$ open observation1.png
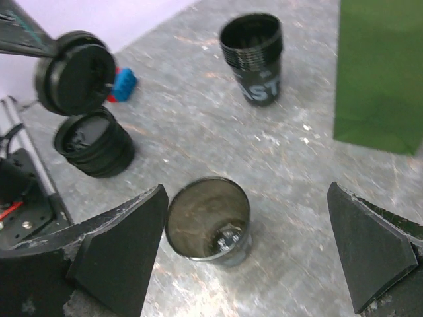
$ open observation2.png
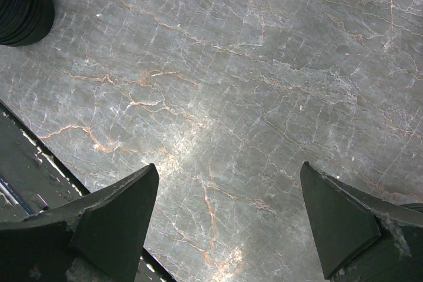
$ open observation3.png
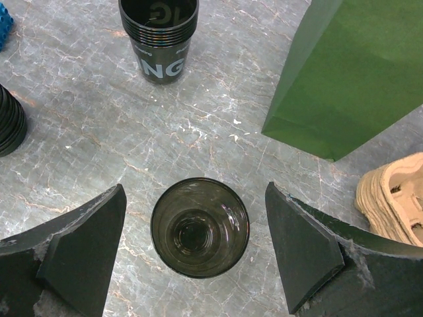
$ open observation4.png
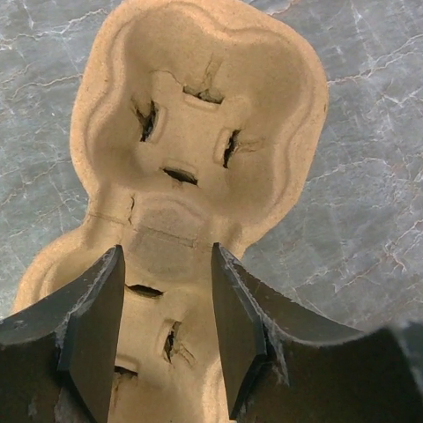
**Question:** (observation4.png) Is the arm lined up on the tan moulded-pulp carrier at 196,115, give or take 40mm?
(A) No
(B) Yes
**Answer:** B

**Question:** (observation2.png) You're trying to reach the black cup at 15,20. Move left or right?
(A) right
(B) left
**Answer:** B

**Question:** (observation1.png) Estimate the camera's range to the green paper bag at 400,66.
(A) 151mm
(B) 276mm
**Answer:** B

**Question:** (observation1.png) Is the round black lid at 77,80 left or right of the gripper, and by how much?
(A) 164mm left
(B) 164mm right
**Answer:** A

